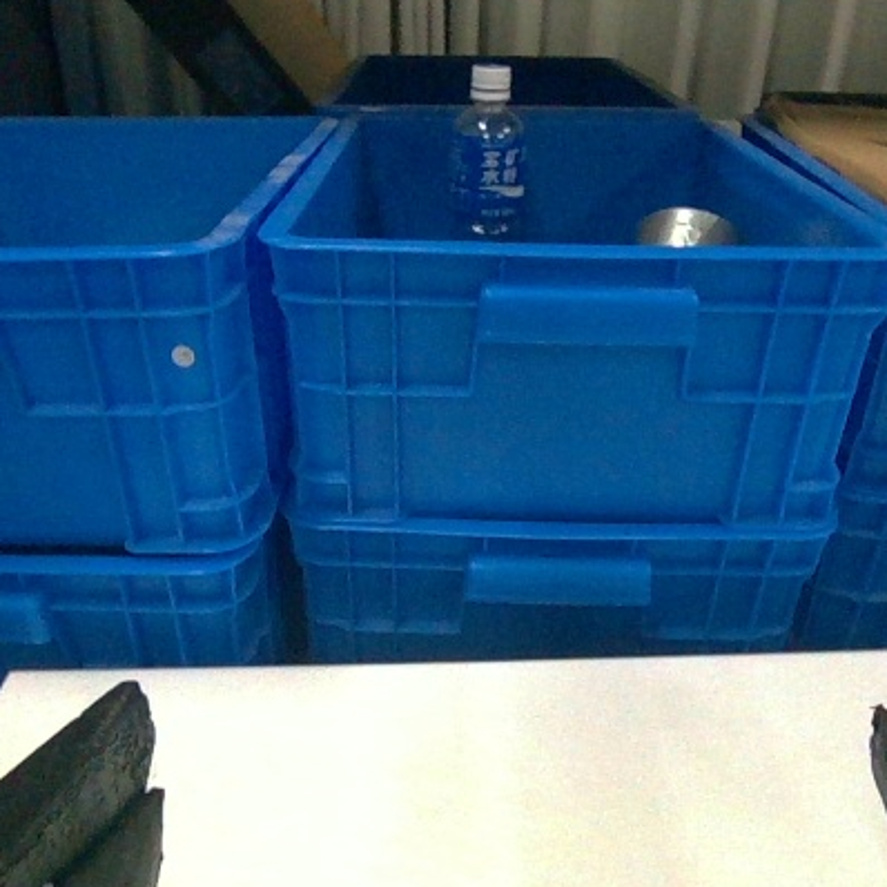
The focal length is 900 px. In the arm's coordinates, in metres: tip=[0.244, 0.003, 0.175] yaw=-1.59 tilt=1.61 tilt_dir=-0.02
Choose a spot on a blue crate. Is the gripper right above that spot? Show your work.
Blue crate: pixel (569, 373)
Where the gripper would land: below the picture
Gap right in the picture ≈ 0.051 m
Gap up in the picture ≈ 0.348 m
Picture right, in the arm's axes = (cos(yaw), sin(yaw)) = (cos(-1.59), sin(-1.59)) = (-0.019, -1.000)
Picture up, in the arm's axes = (-sin(yaw), cos(yaw)) = (1.000, -0.019)
Move = gap right * picture right + gap up * picture up = 0.051 * (-0.019, -1.000) + 0.348 * (1.000, -0.019) = (0.347, -0.058) m
Target = tip + move = (0.244, 0.003) + (0.347, -0.058) = (0.591, -0.055) m
Length of the move = sqrt(0.347^2 + (-0.058)^2) = 0.352 m
Lined up (within 0.02 m)? 0.352 >= 0.02, so no
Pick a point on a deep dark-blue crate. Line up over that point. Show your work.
Deep dark-blue crate: pixel (411, 589)
Where the gripper would land: below the picture
Gap right in the picture ≈ -0.032 m
Gap up in the picture ≈ 0.356 m
Picture right, in the arm's axes = (cos(yaw), sin(yaw)) = (cos(-1.59), sin(-1.59)) = (-0.019, -1.000)
Picture up, in the arm's axes = (-sin(yaw), cos(yaw)) = (1.000, -0.019)
Move = gap right * picture right + gap up * picture up = -0.032 * (-0.019, -1.000) + 0.356 * (1.000, -0.019) = (0.357, 0.025) m
Target = tip + move = (0.244, 0.003) + (0.357, 0.025) = (0.601, 0.028) m
Length of the move = sqrt(0.357^2 + 0.025^2) = 0.358 m
Lined up before the move (within 0.02 m)? 0.358 >= 0.02, so no
